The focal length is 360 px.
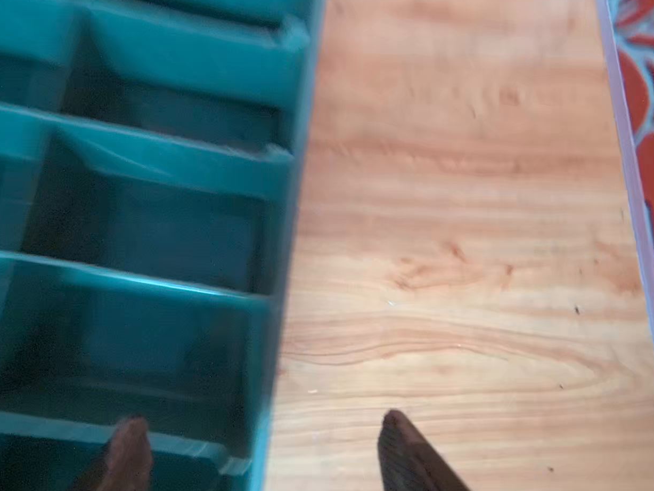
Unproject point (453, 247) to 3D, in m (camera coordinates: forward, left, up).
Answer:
(0.264, -0.083, 0.000)

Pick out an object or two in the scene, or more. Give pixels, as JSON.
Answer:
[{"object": "dark green tray", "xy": [278, 226]}]

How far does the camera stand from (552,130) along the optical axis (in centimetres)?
30.0

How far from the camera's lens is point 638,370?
0.288m

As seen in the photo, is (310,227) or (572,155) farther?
(572,155)

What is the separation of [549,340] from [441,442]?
9.9 centimetres

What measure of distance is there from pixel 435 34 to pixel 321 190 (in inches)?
5.94

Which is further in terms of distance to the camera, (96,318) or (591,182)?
(591,182)

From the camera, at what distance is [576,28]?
1.056 ft

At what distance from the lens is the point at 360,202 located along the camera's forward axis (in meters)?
0.250

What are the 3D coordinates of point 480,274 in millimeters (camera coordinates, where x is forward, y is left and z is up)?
(267, -100, -17)

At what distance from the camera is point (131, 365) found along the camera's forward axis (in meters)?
0.197

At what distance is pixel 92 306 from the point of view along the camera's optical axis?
0.640 feet

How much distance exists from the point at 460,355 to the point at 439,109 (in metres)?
0.162

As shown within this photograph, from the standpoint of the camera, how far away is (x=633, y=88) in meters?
0.383

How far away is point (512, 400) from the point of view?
0.260 m

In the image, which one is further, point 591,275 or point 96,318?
point 591,275

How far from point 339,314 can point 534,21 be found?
0.273 m
